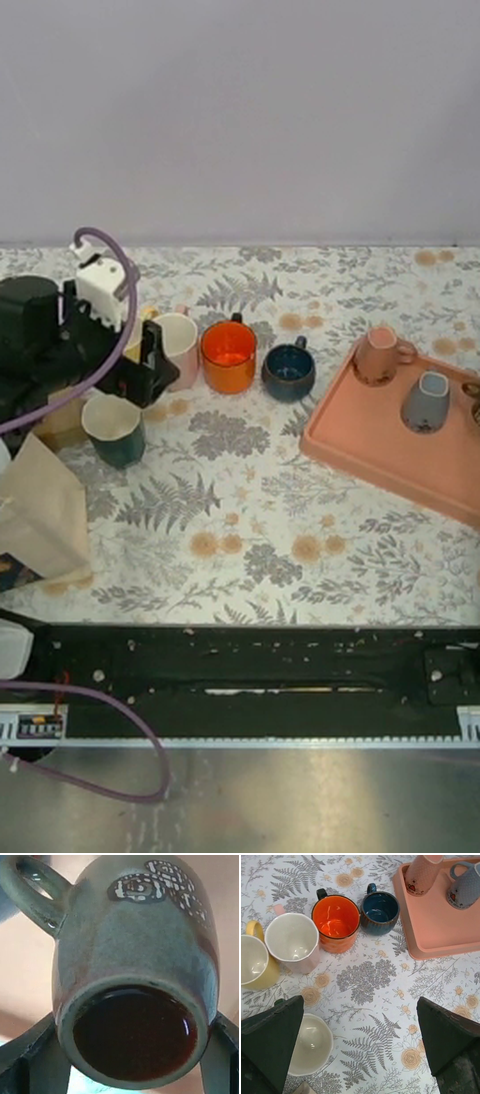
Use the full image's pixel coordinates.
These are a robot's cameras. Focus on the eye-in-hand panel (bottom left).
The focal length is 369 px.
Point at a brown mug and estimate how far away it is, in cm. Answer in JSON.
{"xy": [140, 939], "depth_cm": 10.3}
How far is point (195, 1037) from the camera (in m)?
0.107
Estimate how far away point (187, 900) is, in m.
0.122
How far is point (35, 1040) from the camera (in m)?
0.103
